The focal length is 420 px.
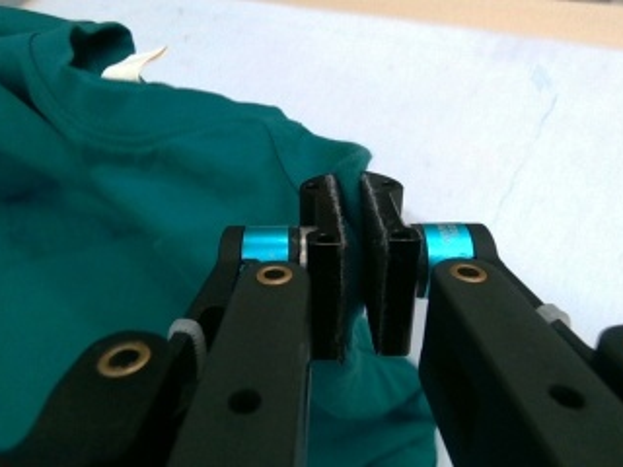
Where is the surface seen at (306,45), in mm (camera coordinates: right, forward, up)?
(-4, 319, 142)

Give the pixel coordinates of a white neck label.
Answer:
(137, 61)

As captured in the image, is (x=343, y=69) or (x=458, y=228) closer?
(x=458, y=228)

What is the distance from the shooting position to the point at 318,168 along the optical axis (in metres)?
0.158

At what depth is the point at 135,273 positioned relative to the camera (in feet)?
0.733

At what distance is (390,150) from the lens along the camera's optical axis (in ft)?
0.791

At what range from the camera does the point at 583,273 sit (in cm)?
17.8

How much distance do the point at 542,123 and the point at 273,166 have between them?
0.157 metres

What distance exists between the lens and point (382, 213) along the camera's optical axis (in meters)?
0.097

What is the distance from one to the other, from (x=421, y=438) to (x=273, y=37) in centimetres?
30.6

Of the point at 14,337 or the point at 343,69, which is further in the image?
the point at 343,69

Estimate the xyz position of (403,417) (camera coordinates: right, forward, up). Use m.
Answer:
(0.031, 0.140, -0.061)

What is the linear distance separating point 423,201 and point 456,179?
0.021 meters

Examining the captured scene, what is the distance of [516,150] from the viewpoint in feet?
0.723

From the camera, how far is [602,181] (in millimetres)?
199

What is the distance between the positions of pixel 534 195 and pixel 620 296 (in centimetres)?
5.8

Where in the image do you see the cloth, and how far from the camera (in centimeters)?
[47, 195], 26.9 centimeters

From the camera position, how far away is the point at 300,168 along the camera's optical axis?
0.160 metres
